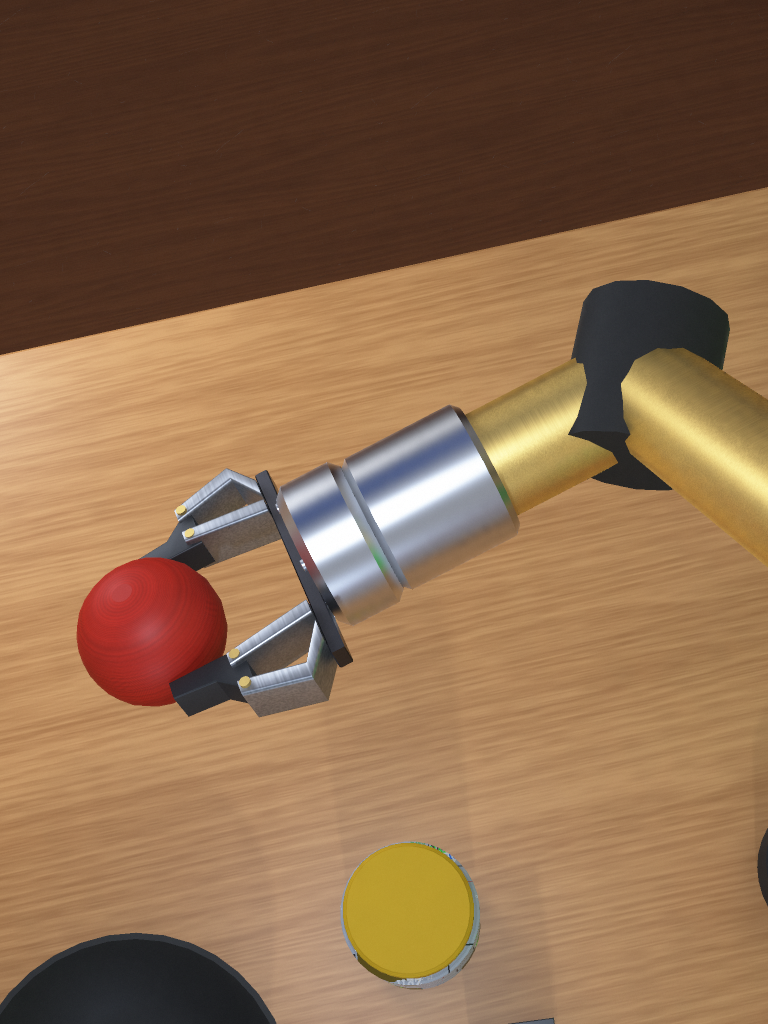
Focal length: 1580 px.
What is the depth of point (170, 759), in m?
0.859
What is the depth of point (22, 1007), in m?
0.785
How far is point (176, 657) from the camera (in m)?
0.619
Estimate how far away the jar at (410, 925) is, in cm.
73.6
